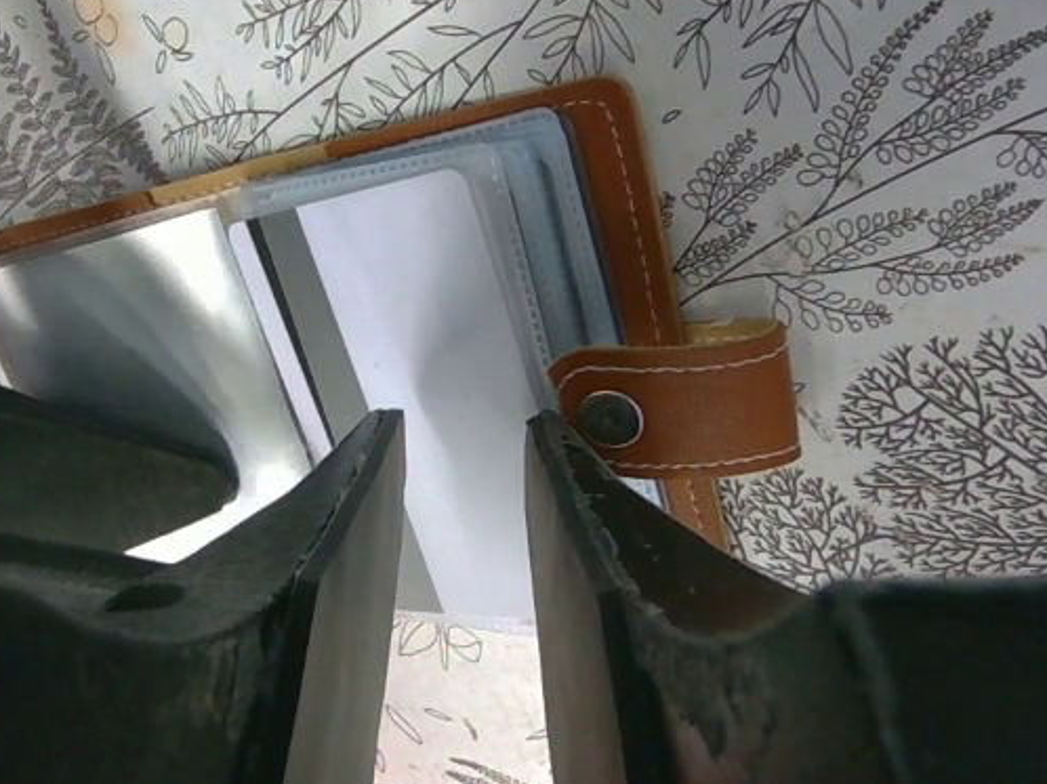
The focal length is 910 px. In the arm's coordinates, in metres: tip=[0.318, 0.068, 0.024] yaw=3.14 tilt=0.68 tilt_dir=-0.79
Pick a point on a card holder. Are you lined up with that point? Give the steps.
Card holder: at (678, 394)
Where the gripper would land, going straight down: (499, 397)
Gap right in the image ~ 0.034 m
Gap up in the image ~ 0.013 m
Image right, in the arm's axes = (cos(yaw), sin(yaw)) = (cos(3.14), sin(3.14)) = (-1.000, 0.002)
Image up, in the arm's axes = (-sin(yaw), cos(yaw)) = (-0.002, -1.000)
Move = gap right * image right + gap up * image up = 0.034 * (-1.000, 0.002) + 0.013 * (-0.002, -1.000) = (-0.034, -0.013) m
Goal = tip + move = (0.318, 0.068) + (-0.034, -0.013) = (0.284, 0.055) m
Distance to move = sqrt((-0.034)**2 + (-0.013)**2) = 0.036 m
Lined up (within 0.02 m)? 0.036 >= 0.02, so no
